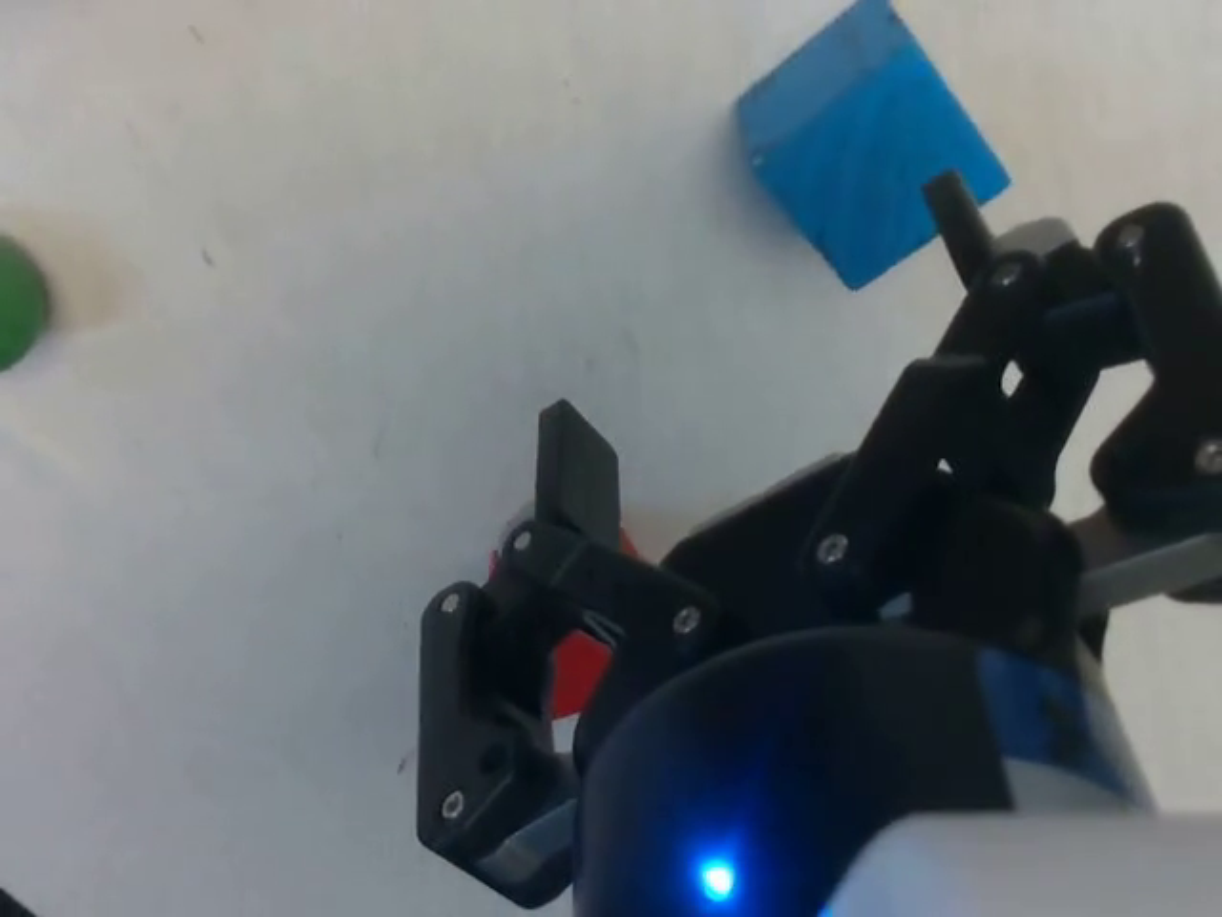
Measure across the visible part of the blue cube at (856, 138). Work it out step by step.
Actual span ~ 6.4 cm
Endpoints: (797, 52), (927, 239)
Apparent span = sqrt((927 - 797)**2 + (239 - 52)**2) = 228 px
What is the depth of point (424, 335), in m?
0.38
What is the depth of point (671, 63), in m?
0.33
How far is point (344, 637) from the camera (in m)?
0.47
